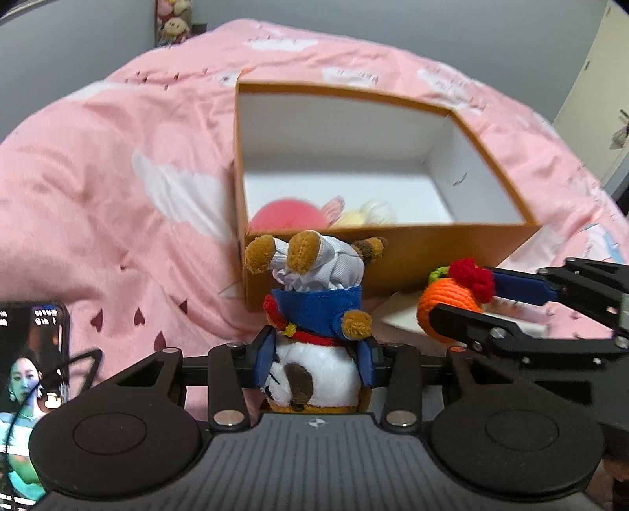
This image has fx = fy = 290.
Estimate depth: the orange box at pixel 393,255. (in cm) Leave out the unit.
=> 22.1
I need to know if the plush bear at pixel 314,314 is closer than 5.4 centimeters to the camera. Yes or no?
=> No.
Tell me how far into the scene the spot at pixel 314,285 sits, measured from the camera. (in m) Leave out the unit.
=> 0.126
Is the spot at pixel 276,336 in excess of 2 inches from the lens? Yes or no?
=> Yes.
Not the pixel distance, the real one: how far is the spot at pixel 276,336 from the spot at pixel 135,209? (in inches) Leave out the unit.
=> 7.9
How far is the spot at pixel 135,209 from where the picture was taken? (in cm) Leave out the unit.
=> 23.3
